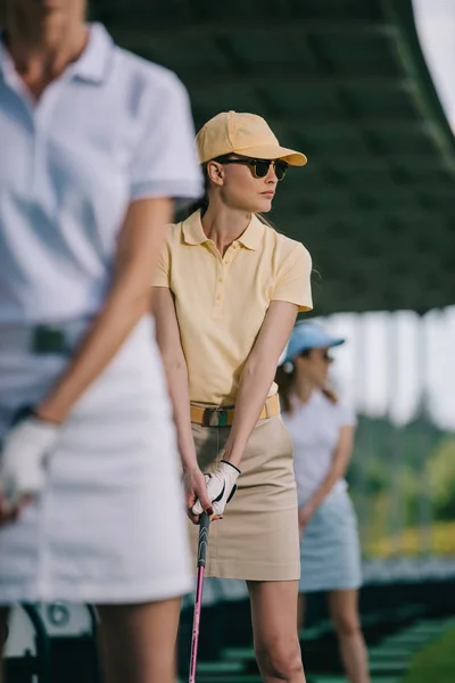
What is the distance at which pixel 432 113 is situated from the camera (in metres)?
39.9

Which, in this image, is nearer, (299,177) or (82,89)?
(82,89)

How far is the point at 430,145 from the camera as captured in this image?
44.2m

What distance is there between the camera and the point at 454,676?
19.7 meters

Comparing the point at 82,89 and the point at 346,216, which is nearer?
the point at 82,89

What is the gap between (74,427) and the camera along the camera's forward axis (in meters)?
5.13

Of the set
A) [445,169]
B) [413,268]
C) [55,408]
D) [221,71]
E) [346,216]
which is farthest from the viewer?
[413,268]

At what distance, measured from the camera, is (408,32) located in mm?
32687

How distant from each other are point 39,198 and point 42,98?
0.20 meters

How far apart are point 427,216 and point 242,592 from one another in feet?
106

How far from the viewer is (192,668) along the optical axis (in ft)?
26.8

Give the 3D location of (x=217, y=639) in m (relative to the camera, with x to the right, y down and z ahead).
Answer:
(-0.07, 2.18, 23.37)

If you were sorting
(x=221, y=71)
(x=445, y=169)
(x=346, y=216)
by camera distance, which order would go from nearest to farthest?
(x=221, y=71) → (x=445, y=169) → (x=346, y=216)

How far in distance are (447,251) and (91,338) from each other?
59283mm

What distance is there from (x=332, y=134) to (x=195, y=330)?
35131mm

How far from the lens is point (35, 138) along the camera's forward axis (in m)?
5.21

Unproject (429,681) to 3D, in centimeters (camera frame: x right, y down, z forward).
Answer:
(123, 206, 1934)

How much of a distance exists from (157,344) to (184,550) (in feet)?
10.2

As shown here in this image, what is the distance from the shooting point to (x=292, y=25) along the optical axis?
1260 inches

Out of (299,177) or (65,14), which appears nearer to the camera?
(65,14)

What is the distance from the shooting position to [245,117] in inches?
341

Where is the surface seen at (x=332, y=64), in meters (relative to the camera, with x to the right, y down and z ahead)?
(1.18, -3.10, 35.71)

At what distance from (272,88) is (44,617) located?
24.1 metres
